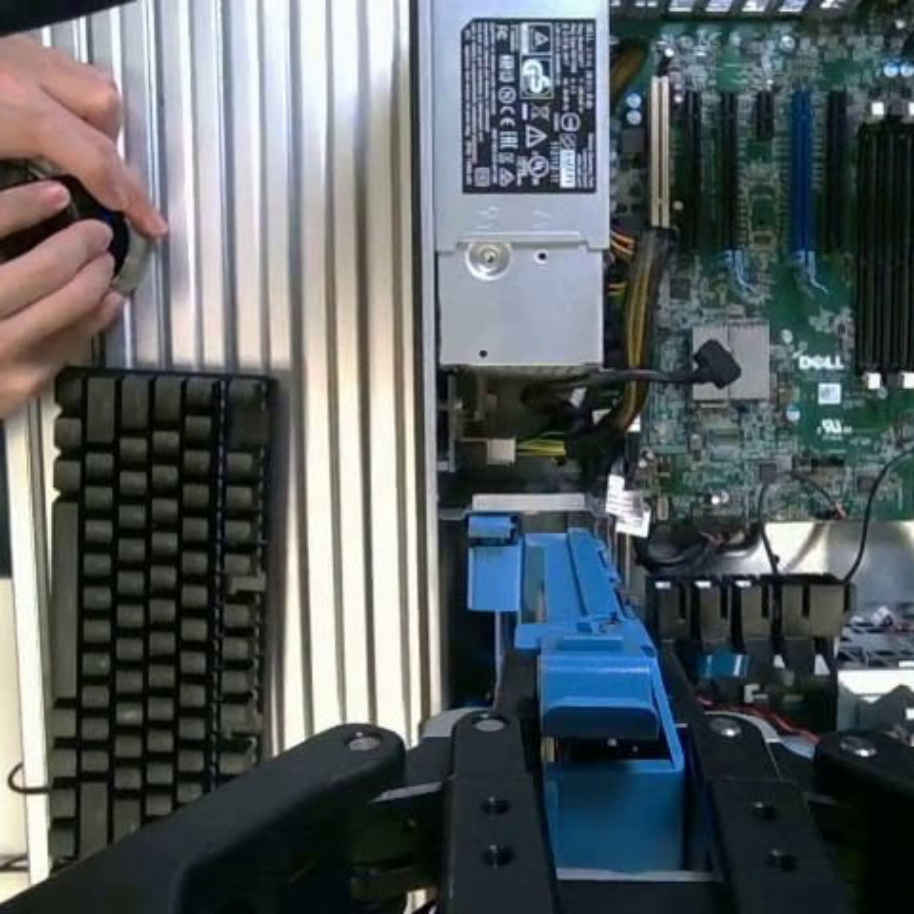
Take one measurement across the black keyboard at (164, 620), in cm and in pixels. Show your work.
Real size: about 12.1 cm
Opposite edges: (50, 618), (263, 623)
Apparent size = sqrt((263 - 50)^2 + (623 - 618)^2) = 213 px
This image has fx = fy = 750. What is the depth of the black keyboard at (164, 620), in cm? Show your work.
Depth = focal length * real size / apparent size = 750 * 12.1 / 213 = 42.6 cm
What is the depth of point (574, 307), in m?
0.286
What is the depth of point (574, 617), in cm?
15.8
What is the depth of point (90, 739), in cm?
43.6
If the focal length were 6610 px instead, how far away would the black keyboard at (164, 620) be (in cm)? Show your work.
Depth = focal length * real size / apparent size = 6610 * 12.1 / 213 = 375.5 cm
